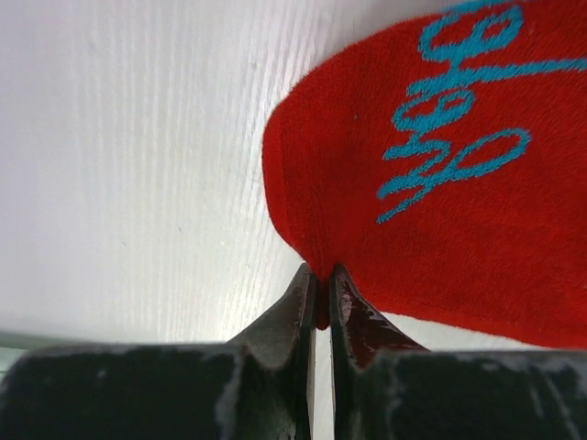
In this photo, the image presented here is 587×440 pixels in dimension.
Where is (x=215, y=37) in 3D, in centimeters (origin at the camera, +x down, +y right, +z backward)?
(-6.3, -2.6, -13.8)

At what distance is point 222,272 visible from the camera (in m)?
0.190

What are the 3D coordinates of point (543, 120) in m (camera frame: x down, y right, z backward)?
(-0.034, 0.084, -0.126)

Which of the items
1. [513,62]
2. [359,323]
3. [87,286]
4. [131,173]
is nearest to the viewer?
[359,323]

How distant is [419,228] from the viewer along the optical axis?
0.504 ft

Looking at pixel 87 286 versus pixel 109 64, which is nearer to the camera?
pixel 109 64

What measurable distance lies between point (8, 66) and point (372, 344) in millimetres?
170

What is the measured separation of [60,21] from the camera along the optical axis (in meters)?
0.146

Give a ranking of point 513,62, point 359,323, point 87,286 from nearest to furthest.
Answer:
point 359,323 → point 513,62 → point 87,286

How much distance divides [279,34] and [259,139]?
3.8 centimetres

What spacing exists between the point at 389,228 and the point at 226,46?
0.295 feet

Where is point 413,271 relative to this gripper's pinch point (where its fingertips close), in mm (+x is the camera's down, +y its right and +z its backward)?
(3, 39, -13)

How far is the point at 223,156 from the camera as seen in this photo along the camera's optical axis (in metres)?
0.160

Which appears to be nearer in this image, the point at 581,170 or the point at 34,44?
the point at 581,170

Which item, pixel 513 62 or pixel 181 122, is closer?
pixel 513 62

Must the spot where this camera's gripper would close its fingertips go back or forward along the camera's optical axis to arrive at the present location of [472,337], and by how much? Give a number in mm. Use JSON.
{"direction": "forward", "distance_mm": 31}

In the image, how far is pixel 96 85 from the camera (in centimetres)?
15.6

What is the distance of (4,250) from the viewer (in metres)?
0.209

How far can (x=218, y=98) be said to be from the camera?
0.487 ft

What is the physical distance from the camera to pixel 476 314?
0.546 feet

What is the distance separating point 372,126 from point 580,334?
0.424 feet

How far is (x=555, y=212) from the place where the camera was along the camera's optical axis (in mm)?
140

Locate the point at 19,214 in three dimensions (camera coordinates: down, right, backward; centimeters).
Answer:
(-0.3, -12.7, -19.5)

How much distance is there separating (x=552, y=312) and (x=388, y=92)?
0.385 ft

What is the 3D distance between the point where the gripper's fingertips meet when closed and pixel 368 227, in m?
0.025

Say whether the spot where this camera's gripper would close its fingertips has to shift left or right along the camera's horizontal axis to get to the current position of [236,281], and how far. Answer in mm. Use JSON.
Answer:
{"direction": "left", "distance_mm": 38}

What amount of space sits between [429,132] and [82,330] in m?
0.211
